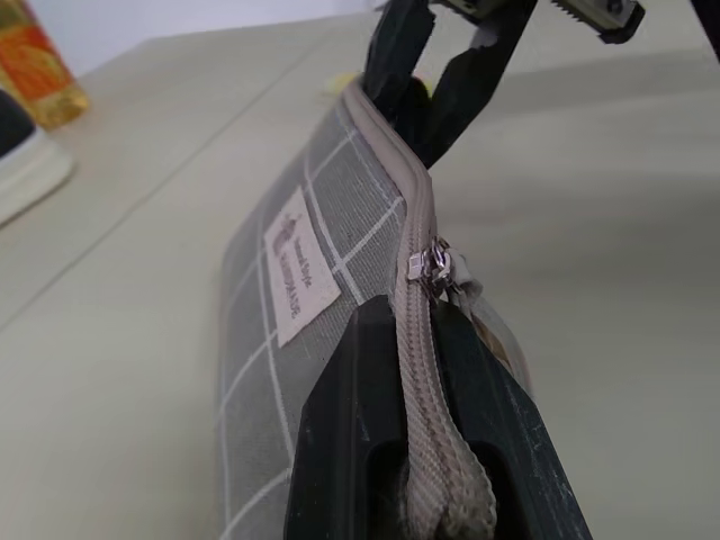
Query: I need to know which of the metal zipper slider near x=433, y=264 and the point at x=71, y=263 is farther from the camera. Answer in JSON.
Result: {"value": "point at x=71, y=263"}
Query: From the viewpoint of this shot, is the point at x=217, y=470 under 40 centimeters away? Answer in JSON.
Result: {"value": true}
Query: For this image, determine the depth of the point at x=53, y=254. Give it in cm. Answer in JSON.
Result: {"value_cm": 28.4}
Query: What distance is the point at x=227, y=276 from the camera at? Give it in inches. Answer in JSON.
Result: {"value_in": 8.3}
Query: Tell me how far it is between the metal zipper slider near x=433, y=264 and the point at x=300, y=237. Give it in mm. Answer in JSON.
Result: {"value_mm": 79}
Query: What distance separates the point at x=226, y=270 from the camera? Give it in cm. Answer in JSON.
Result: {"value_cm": 21.9}
